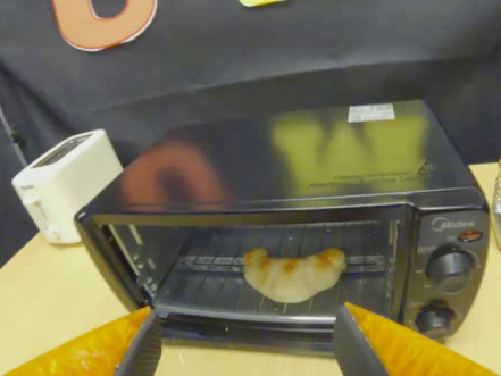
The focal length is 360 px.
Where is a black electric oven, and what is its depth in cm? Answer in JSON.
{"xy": [309, 180], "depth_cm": 26.1}
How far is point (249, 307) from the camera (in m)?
0.318
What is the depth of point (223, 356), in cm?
32.1
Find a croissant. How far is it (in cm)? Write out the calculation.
Location: (294, 270)
Edges: (243, 276), (340, 276)
Apparent span = 340 - 243 = 97 px
Physical span ≈ 9.4 cm
Distance from the camera = focal length · physical span / apparent span = 360 · 9.4 / 97 = 34.9 cm
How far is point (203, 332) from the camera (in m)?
0.318
